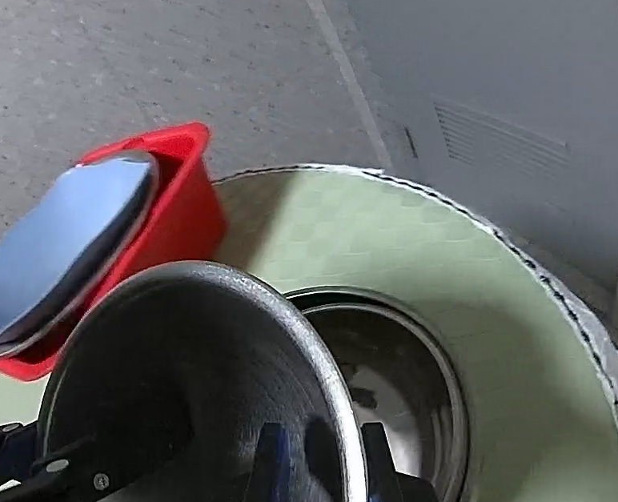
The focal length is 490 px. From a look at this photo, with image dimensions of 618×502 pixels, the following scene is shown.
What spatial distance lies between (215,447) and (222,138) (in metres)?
1.231

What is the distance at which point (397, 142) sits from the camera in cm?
144.8

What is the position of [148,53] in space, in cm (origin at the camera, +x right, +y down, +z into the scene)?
(-38.9, -49.1, 108.9)

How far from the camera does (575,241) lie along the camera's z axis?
1.031 m

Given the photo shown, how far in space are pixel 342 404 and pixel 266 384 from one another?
0.145ft

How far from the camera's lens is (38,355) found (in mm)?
273

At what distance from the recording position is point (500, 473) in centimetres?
17.8

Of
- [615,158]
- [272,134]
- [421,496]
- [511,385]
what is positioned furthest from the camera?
[272,134]

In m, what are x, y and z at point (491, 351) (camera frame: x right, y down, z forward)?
(0.087, 0.046, 0.219)

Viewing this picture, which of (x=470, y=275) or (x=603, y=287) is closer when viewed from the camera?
(x=470, y=275)

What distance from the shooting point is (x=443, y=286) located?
10.21 inches

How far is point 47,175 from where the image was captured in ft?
3.532

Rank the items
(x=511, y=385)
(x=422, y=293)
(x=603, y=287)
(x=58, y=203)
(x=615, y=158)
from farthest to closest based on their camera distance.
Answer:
(x=603, y=287)
(x=615, y=158)
(x=58, y=203)
(x=422, y=293)
(x=511, y=385)

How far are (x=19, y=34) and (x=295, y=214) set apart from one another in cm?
96.1

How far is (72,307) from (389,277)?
0.629 feet

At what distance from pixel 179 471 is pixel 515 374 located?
0.151 meters

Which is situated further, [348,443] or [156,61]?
[156,61]

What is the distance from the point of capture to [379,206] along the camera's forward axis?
1.075 feet

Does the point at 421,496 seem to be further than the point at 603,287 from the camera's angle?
No

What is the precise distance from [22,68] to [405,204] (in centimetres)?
102.4

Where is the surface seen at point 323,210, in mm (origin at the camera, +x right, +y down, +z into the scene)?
(10, -28, 346)

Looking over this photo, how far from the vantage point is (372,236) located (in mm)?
311

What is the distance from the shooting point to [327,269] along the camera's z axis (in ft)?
1.016
